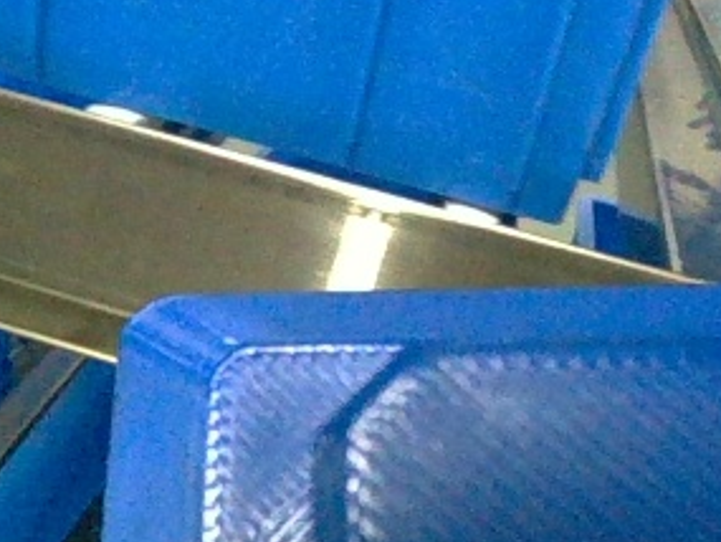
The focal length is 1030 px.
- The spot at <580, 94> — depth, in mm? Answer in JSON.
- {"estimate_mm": 368}
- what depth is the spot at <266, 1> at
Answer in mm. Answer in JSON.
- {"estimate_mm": 371}
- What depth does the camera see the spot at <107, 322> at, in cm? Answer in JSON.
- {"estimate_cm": 37.1}
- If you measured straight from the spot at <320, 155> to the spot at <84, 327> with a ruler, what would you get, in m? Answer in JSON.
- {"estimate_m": 0.110}
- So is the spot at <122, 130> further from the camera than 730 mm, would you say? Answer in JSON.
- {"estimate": false}
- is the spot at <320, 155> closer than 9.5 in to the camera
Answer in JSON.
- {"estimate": false}
